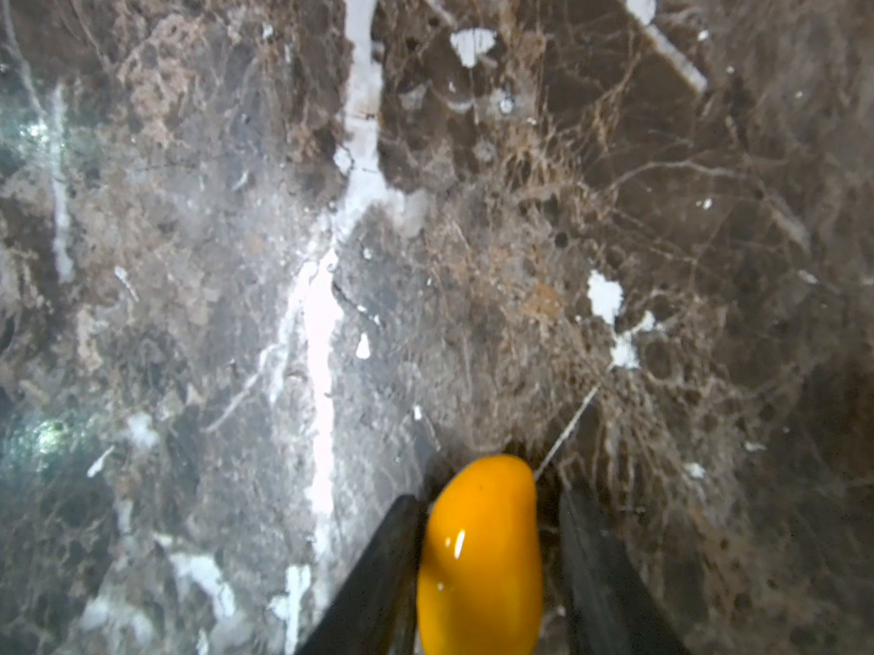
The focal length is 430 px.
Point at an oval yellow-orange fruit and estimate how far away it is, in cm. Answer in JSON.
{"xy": [480, 568], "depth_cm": 8.3}
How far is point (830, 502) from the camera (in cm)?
9.4
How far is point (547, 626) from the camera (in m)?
0.098
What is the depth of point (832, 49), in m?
0.096
